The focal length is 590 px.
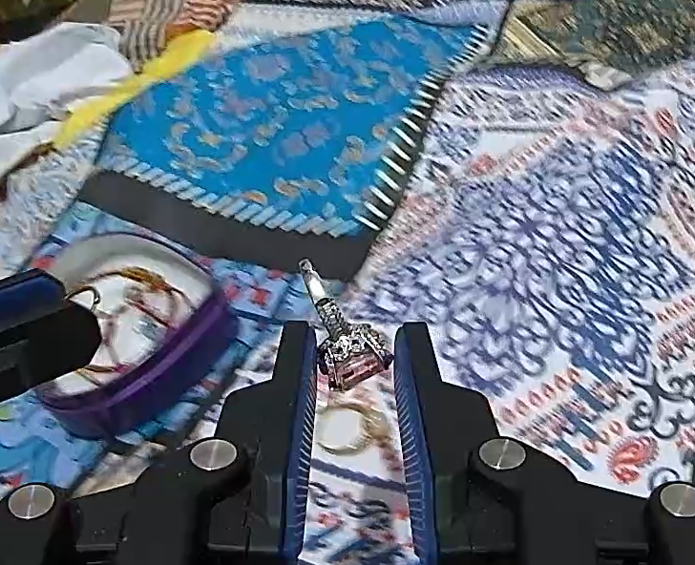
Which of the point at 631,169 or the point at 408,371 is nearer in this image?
the point at 408,371

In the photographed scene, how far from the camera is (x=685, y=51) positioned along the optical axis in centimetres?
37.6

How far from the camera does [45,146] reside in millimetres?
690

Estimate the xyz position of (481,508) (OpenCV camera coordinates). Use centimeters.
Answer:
(1.8, 3.2, 7.6)

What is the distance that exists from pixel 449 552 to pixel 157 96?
1.251 ft

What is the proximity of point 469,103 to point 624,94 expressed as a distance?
97 millimetres

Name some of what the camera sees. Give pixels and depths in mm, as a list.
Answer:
- purple-rimmed dish (174,368): 248 mm

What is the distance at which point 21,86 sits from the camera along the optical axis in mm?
802

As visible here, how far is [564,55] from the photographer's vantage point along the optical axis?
392mm

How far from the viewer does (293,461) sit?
84mm

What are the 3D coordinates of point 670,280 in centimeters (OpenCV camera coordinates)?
(12.6, 0.3, 20.6)

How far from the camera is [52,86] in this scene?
2.647 feet

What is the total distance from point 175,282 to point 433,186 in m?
0.143

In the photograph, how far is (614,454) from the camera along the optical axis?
168 mm

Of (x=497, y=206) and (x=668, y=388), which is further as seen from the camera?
(x=497, y=206)

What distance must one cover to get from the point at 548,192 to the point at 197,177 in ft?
0.696

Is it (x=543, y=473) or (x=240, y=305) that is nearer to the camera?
(x=543, y=473)

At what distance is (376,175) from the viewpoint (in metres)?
0.322
